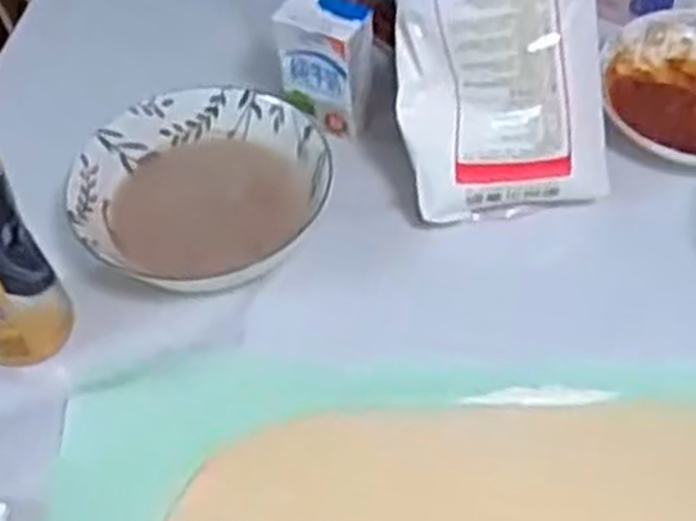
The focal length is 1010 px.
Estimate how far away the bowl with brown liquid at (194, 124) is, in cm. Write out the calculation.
Edge pixels: (65, 188), (332, 188)
Physical span ≈ 19.1 cm
Apparent span = 332 - 65 = 267 px
Depth = focal length · physical span / apparent span = 1010 · 19.1 / 267 = 72.3 cm
